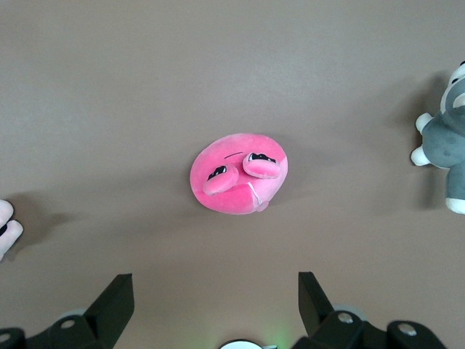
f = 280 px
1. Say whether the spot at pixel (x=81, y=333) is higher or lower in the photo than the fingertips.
Lower.
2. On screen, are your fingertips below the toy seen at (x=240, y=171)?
Yes.
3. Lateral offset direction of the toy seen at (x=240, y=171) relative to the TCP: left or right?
Right.
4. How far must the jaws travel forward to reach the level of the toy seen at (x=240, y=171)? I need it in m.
Approximately 0.305 metres.
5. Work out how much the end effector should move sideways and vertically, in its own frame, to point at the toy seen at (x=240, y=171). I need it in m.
0.023 metres to the right, 0.032 metres up.
